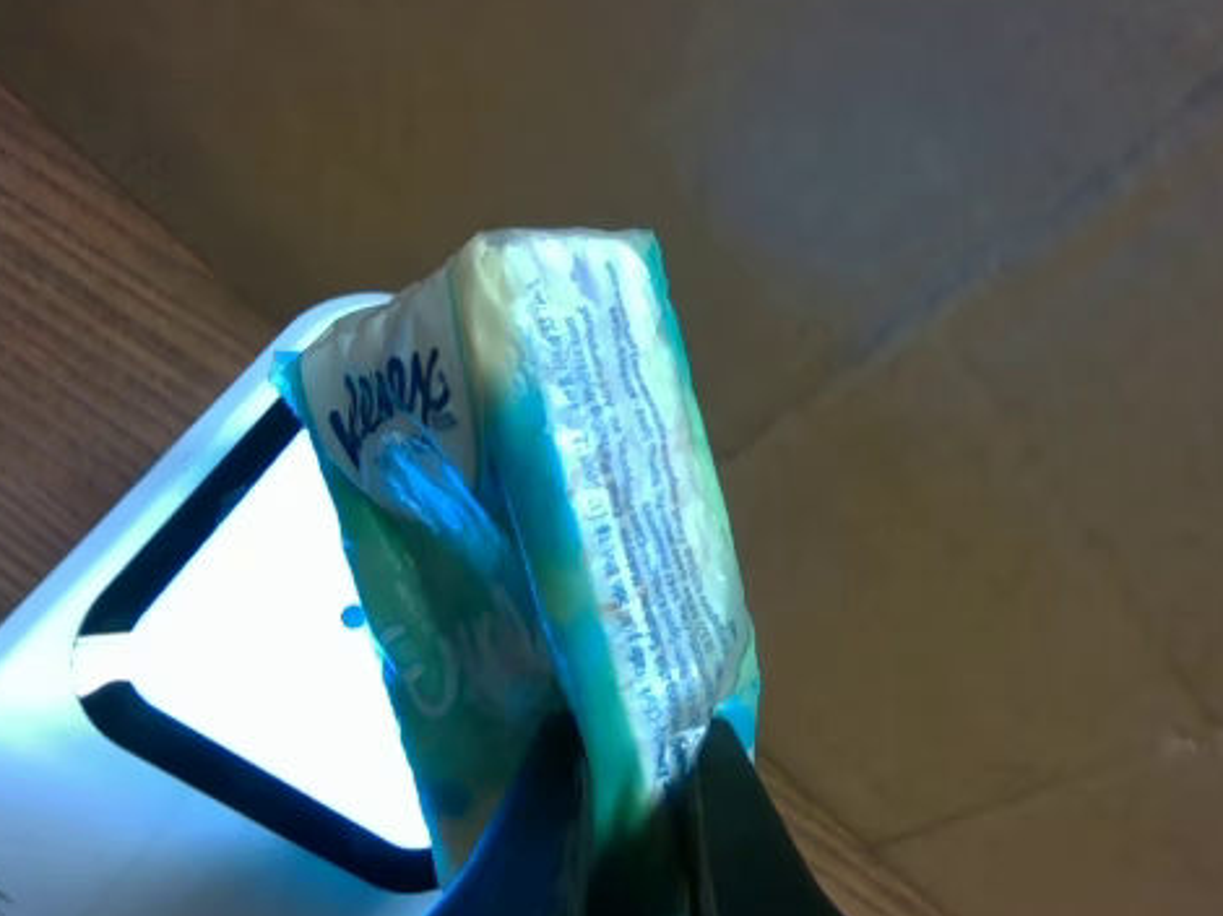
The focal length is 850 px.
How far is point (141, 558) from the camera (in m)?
0.122
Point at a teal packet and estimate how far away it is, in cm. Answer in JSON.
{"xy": [490, 394], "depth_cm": 7.6}
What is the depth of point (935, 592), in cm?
22.7
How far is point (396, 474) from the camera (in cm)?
9.0
